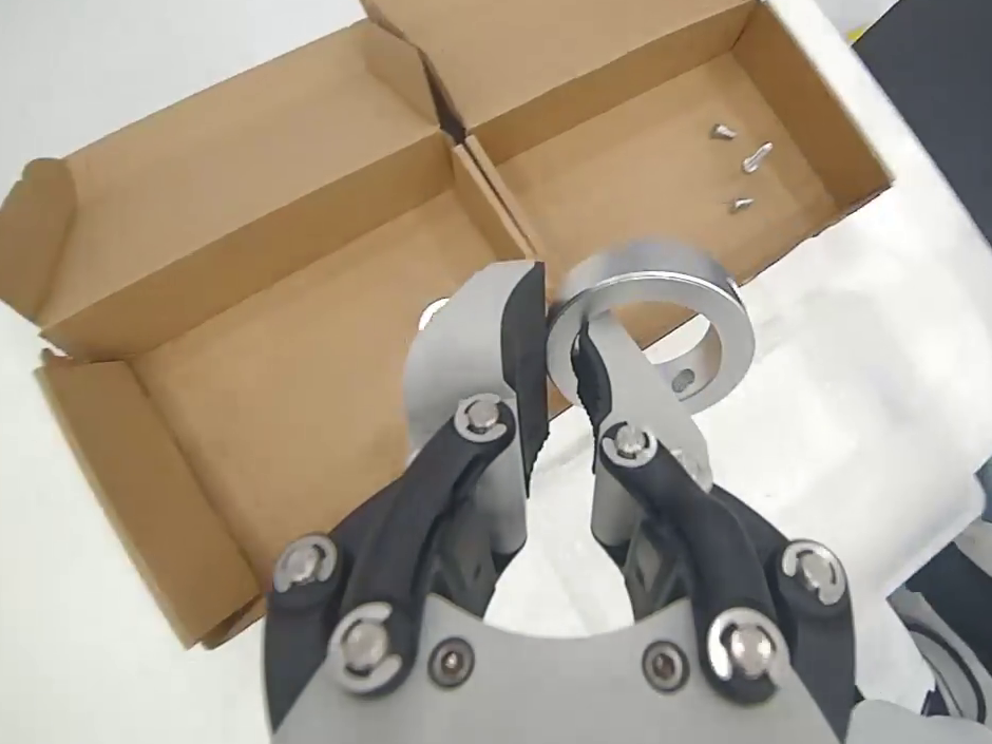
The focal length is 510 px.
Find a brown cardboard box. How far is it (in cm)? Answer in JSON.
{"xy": [235, 268], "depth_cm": 37.2}
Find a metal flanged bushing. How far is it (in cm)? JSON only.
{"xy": [667, 271], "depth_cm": 11.6}
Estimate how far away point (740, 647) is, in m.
0.060
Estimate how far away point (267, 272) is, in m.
0.393
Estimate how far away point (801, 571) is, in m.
0.074
